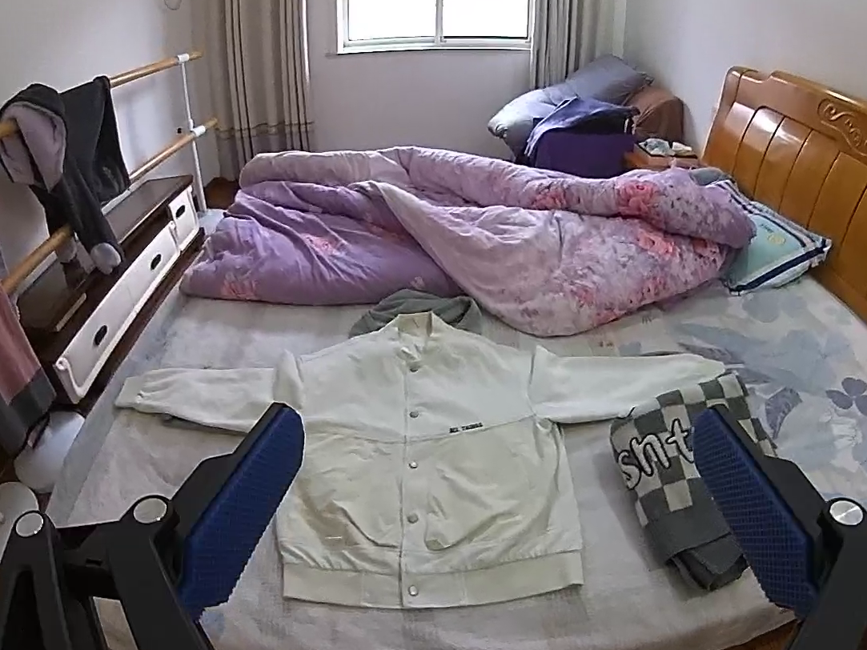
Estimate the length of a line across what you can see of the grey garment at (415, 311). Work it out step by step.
True size ≈ 30.2 cm
Edge pixels: (365, 313), (480, 310)
Size in pixels = √((480 − 365)² + (313 − 310)²) = 115 px
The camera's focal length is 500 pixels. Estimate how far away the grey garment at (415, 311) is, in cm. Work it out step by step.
Depth = focal length × true size / size in pixels = 500 × 30.2 / 115 = 131.3 cm
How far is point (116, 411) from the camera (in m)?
0.89
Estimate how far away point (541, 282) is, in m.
1.26
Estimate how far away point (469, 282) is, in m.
1.32
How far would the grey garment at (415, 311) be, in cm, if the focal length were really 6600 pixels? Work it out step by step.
Depth = focal length × true size / size in pixels = 6600 × 30.2 / 115 = 1733.2 cm
